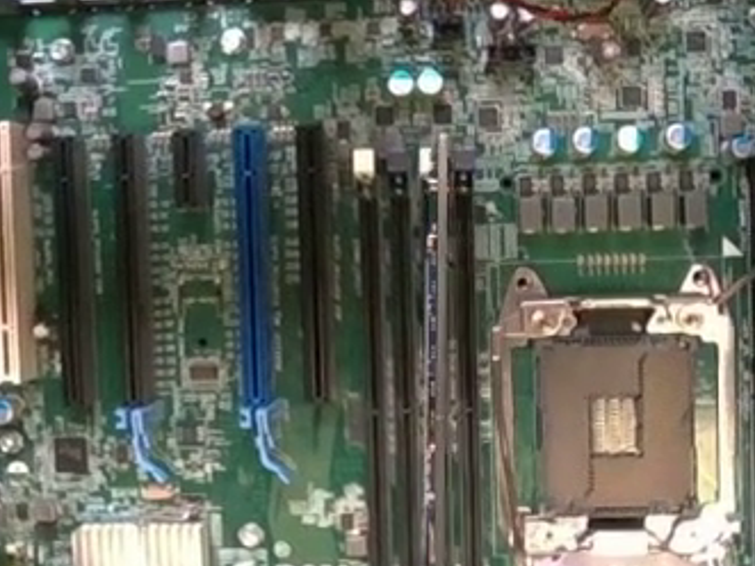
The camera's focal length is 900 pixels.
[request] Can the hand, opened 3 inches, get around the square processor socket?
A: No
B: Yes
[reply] B
